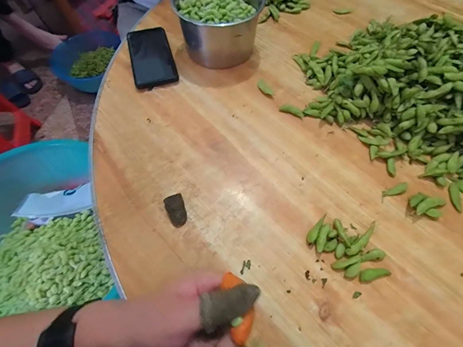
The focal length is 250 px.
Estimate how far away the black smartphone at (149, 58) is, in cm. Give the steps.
Edge pixels: (146, 29), (158, 86)
Physical size parallel to the image plane ≈ 11.0 cm
Size in pixels = √((158 - 146)² + (86 - 29)²) = 58 px
Distance = focal length · physical size / size in pixels = 250 · 11.0 / 58 = 47.4 cm
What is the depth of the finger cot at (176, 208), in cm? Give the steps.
Edge pixels: (171, 195), (180, 227)
Physical size parallel to the image plane ≈ 4.4 cm
Size in pixels = √((180 - 171)² + (227 - 195)²) = 33 px
Distance = focal length · physical size / size in pixels = 250 · 4.4 / 33 = 33.3 cm
